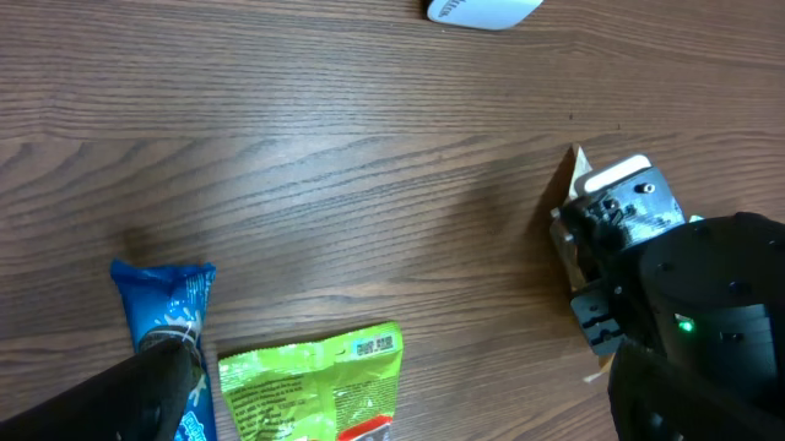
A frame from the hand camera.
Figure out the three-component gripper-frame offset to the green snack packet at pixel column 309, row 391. 6.4 cm left; 17.6 cm down; 14.3 cm forward
